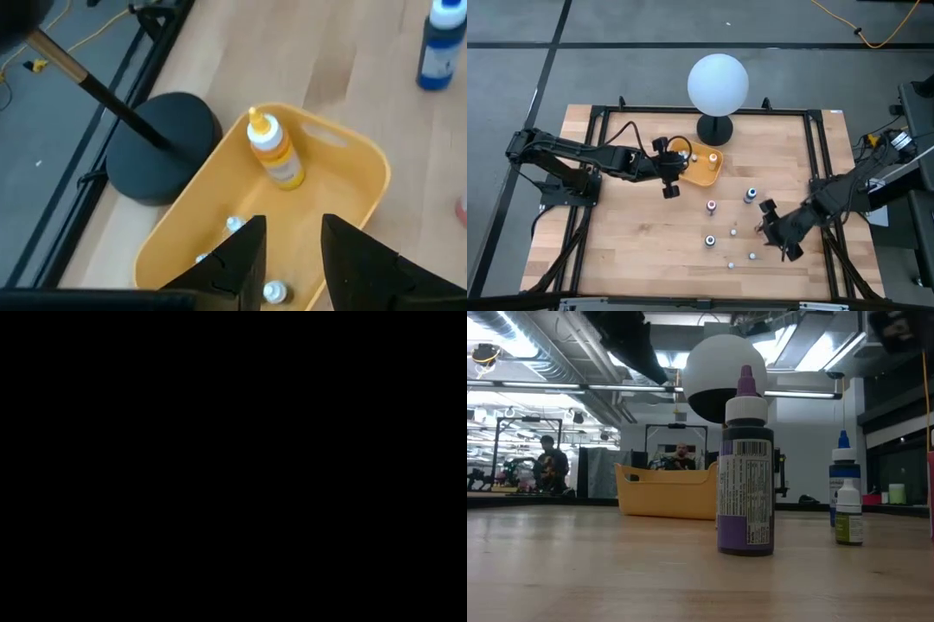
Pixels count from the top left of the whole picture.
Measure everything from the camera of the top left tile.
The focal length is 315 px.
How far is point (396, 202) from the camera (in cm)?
29.6
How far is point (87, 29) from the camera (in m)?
2.21
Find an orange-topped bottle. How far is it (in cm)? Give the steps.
Location: (273, 156)
Edge pixels: (256, 156), (291, 139)
Size in the image = √((291 - 256)² + (156 - 139)²) = 39 px
Actual size ≈ 3.3 cm
Depth = focal length · actual size / size in the image = 315 · 3.3 / 39 = 26.7 cm
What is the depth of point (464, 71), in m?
0.33
